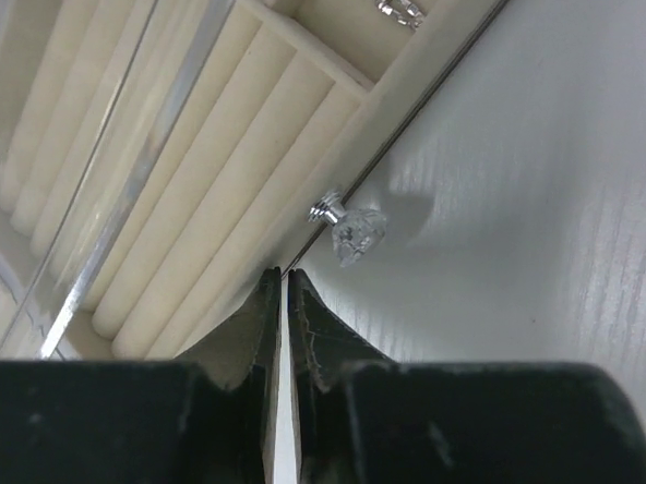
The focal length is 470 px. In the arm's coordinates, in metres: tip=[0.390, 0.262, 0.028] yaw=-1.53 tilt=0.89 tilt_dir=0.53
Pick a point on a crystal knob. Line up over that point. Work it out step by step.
Crystal knob: at (357, 234)
Where the gripper would land: (303, 269)
Error right in the image ≈ 0.025 m
Error up in the image ≈ 0.016 m
Image right, in the arm's axes = (cos(yaw), sin(yaw)) = (cos(-1.53), sin(-1.53)) = (0.041, -0.999)
Image up, in the arm's axes = (-sin(yaw), cos(yaw)) = (0.999, 0.041)
Move = error right * image right + error up * image up = 0.025 * (0.041, -0.999) + 0.016 * (0.999, 0.041) = (0.017, -0.024) m
Target = tip + move = (0.390, 0.262) + (0.017, -0.024) = (0.407, 0.238) m
Distance to move = sqrt(0.017^2 + (-0.024)^2) = 0.029 m
Lined up before the move (within 0.02 m)? 0.029 >= 0.02, so no
